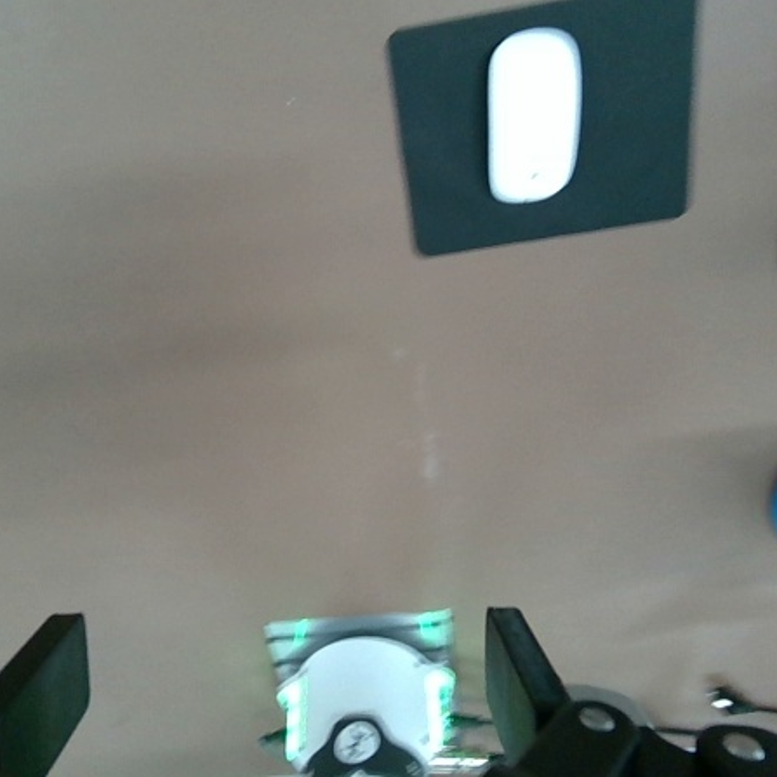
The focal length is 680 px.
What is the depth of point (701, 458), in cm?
60.3
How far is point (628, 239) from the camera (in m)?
0.515
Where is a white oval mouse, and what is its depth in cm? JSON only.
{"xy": [537, 63], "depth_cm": 44.9}
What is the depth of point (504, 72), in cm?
45.2
